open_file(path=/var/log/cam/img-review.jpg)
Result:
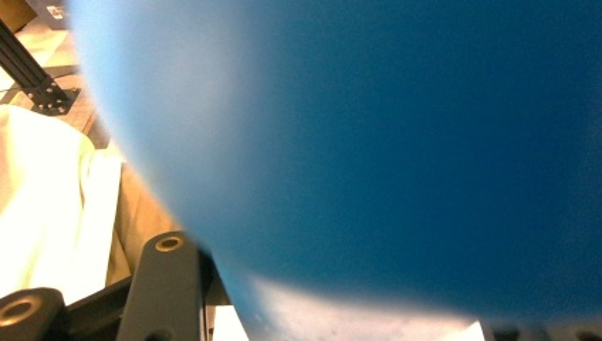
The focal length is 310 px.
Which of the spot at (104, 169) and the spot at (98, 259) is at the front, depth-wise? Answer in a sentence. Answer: That would be the spot at (98, 259).
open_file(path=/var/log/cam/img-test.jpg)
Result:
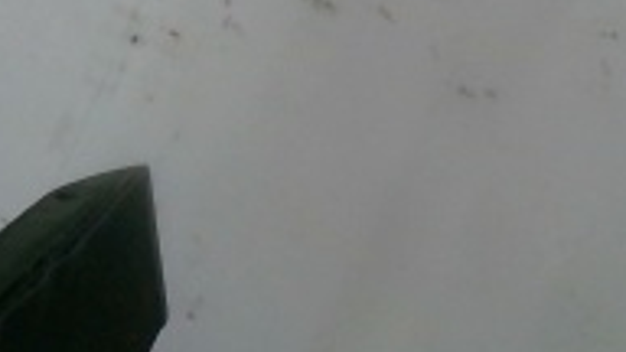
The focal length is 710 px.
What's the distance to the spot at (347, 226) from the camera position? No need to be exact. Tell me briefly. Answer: Roughly 11 inches from the viewpoint.
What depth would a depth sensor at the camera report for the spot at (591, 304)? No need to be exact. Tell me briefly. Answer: 11 inches, roughly.
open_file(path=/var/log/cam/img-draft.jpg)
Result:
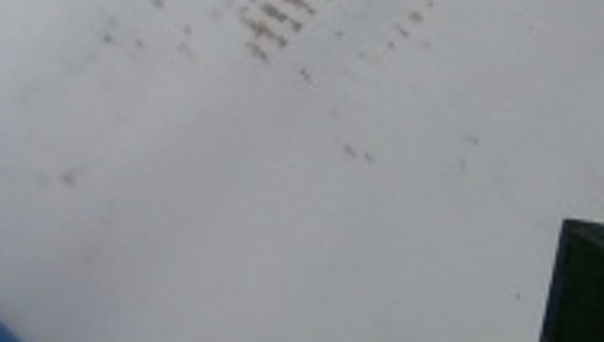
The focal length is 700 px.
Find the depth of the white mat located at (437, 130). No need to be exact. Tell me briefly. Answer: Approximately 15 inches.
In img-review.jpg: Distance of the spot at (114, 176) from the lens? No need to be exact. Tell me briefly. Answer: Looks like 13 inches.
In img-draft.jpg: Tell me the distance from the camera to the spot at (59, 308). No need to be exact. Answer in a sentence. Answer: It's about 13 inches away.
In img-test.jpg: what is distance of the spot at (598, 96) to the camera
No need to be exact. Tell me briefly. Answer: Approximately 10 inches.
